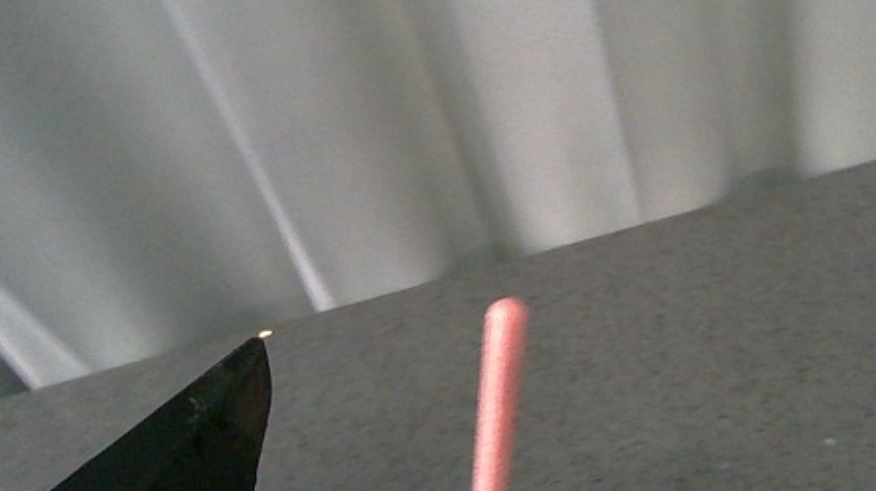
From the fingertips, the distance to the pinkish-red chopstick located at 492,462 comes to 3.3 in.
